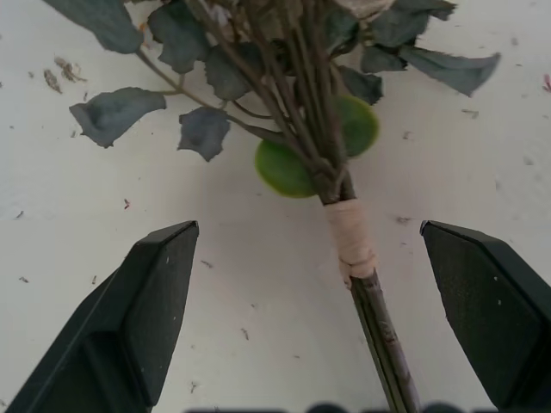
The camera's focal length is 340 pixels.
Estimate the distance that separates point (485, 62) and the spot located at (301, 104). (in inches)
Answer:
3.5 inches.
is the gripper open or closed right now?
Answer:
it's open, with a wide gap between the two jaws.
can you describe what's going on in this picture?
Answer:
a bunch of stems with dull, dry-looking leaves is lying on a pale surface, bound together partway down. there are rounded green shapes by the stems and small bits of debris scattered around. parts of a gripper show at the edges of the view.
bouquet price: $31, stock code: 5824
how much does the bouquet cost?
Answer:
the bouquet costs $31.
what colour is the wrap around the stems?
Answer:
pale pinkish beige
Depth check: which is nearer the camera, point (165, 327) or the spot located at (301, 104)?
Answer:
Point (165, 327).
